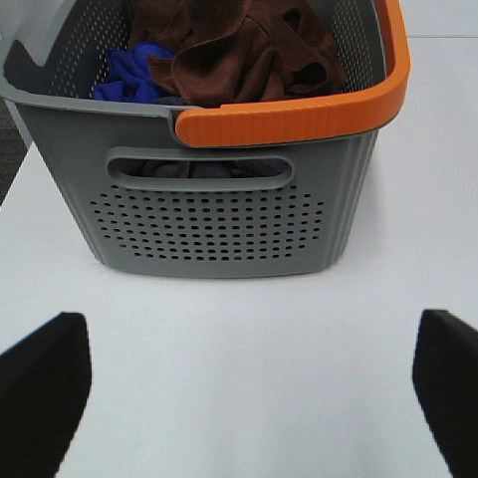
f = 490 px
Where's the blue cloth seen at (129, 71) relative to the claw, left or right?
left
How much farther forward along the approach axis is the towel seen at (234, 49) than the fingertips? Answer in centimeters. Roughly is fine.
33
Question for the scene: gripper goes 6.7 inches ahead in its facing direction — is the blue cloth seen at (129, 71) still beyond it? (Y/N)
Y
